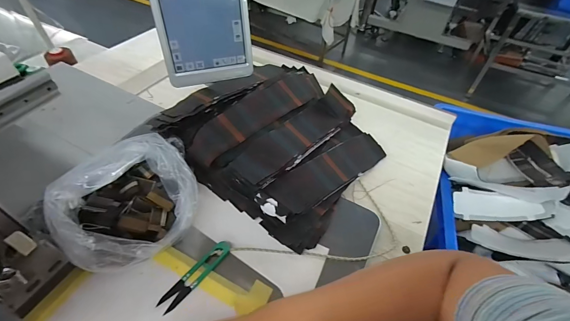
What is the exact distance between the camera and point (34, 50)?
0.84 m

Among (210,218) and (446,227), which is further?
(446,227)

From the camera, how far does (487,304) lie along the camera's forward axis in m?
0.24

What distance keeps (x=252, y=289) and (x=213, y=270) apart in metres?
0.06

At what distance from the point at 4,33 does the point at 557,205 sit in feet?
4.26

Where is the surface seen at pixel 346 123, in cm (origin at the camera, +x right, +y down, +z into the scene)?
(11.9, -7.2, 57.2)

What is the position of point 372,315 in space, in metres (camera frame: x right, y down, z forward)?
(0.086, 0.152, 0.291)

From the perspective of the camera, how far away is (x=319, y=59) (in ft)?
7.27

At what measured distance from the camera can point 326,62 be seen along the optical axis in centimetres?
218.8

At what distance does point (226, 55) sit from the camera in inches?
20.70

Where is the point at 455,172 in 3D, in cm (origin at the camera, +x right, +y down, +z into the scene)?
(30.8, 2.2, 53.7)

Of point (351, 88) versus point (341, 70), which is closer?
point (351, 88)

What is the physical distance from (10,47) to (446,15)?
255.5 centimetres

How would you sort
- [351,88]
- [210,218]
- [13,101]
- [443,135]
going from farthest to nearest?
[351,88] → [443,135] → [13,101] → [210,218]

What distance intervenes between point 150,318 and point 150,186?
0.522 feet

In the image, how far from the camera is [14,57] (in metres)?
0.77

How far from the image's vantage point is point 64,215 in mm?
337

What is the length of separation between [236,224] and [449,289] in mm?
270

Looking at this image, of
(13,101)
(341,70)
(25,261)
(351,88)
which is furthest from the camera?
(341,70)

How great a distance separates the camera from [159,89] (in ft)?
2.12

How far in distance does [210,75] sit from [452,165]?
0.47 meters

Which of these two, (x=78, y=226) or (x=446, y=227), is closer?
(x=78, y=226)

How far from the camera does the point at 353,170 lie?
49.6 cm
